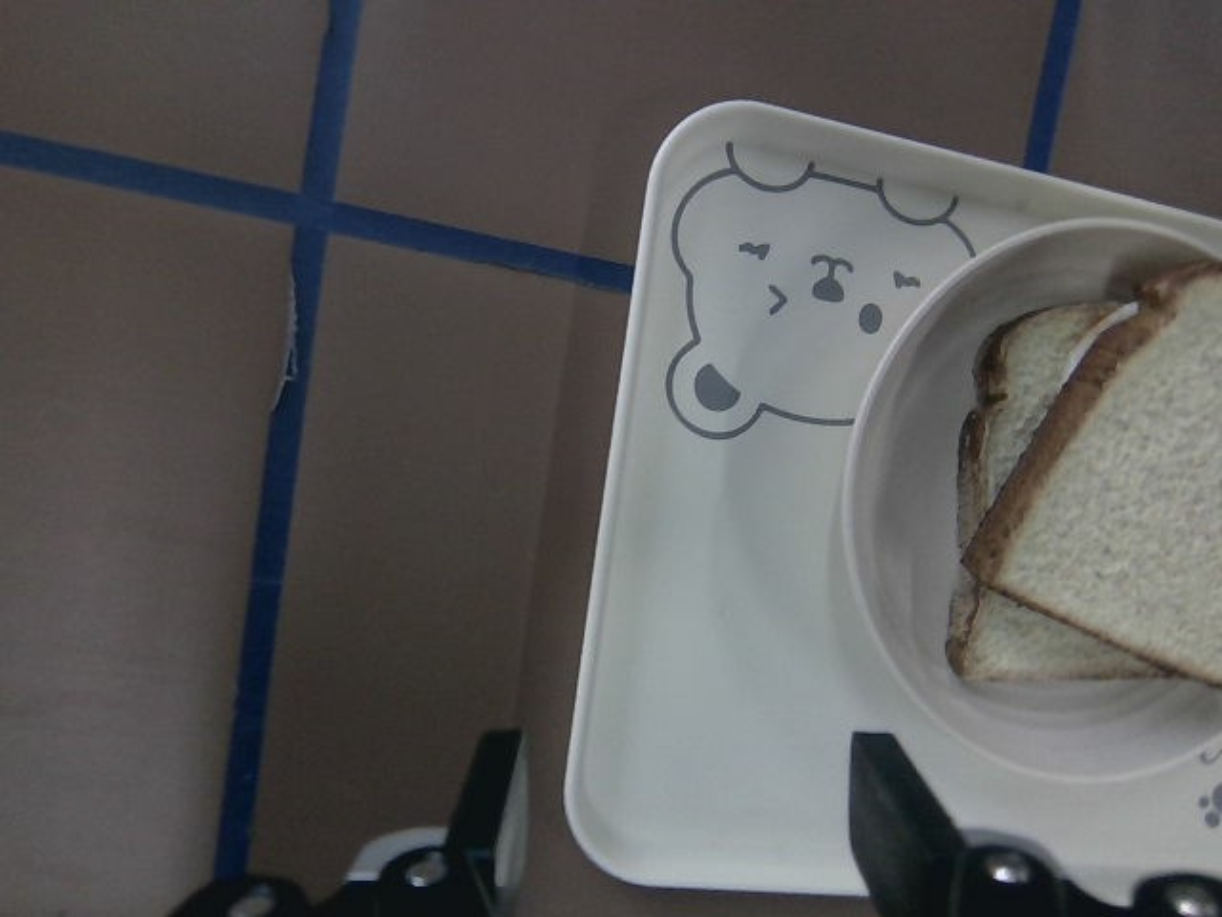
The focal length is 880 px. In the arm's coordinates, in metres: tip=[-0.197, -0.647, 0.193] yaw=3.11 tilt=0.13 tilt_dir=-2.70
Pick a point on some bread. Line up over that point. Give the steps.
Bread: pixel (1100, 533)
Spot straight below the gripper: (605, 609)
Error right in the picture ≈ 0.153 m
Error up in the picture ≈ 0.027 m
Picture right, in the arm's axes = (cos(yaw), sin(yaw)) = (cos(3.11), sin(3.11)) = (-1.000, 0.032)
Picture up, in the arm's axes = (-sin(yaw), cos(yaw)) = (-0.032, -1.000)
Move = error right × picture right + error up × picture up = 0.153 × (-1.000, 0.032) + 0.027 × (-0.032, -1.000) = (-0.154, -0.022) m
Goal = tip + move = (-0.197, -0.647) + (-0.154, -0.022) = (-0.351, -0.669) m
Length of the move = √((-0.154)² + (-0.022)²) = 0.156 m
Lined up to begin with (within 0.02 m)? 0.156 ≥ 0.02, so no
